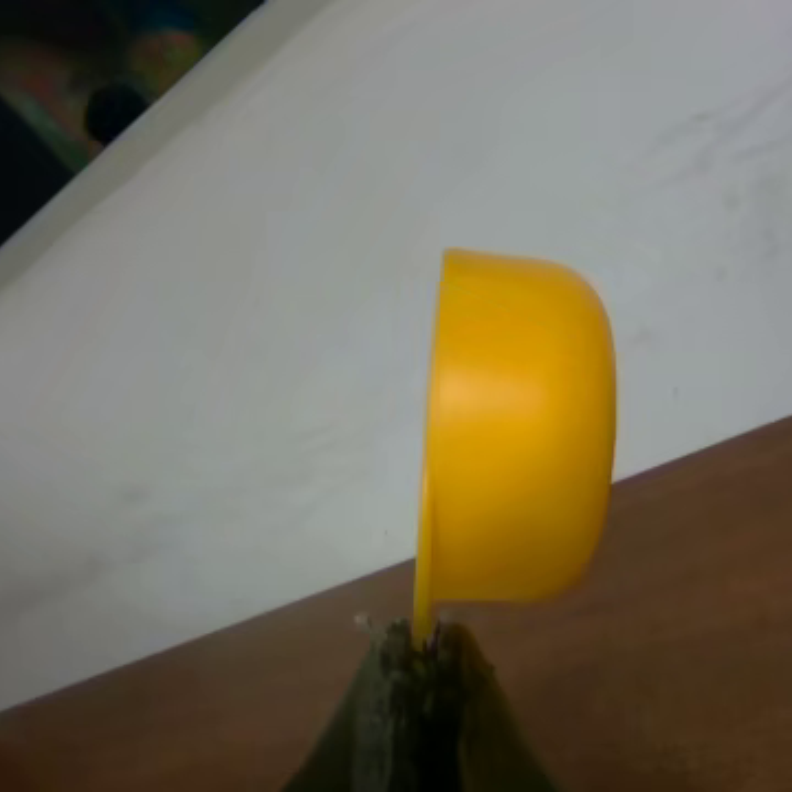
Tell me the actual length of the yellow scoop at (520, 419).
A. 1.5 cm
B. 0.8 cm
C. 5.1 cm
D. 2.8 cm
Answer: C.
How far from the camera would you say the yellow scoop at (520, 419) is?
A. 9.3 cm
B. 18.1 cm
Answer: A.
